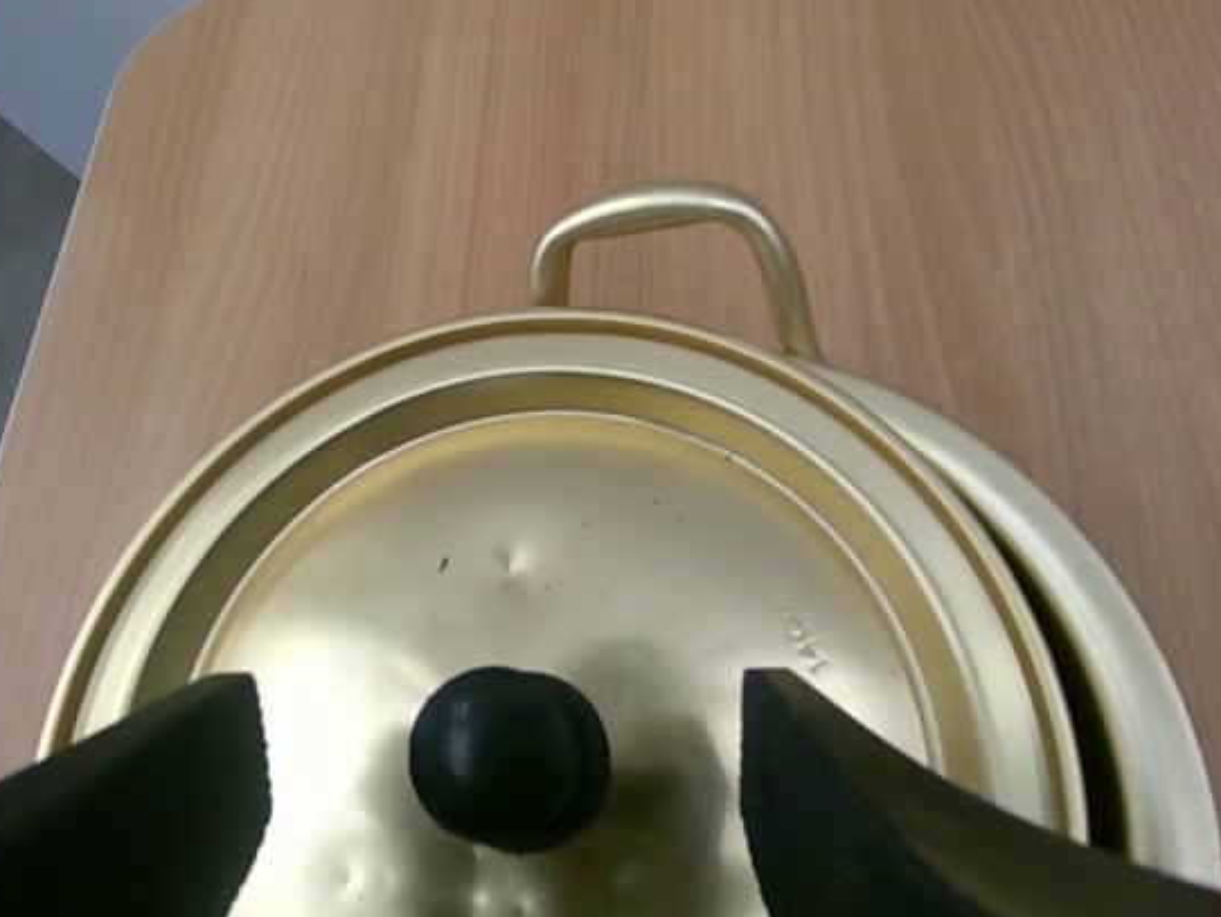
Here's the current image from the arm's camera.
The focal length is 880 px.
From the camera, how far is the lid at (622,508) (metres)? ~0.151 metres
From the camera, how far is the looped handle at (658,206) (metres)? ~0.167 metres
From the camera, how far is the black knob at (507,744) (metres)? ~0.109 metres
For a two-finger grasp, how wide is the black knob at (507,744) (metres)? ~0.027 metres
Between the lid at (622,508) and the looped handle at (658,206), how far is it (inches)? ~2.3 inches
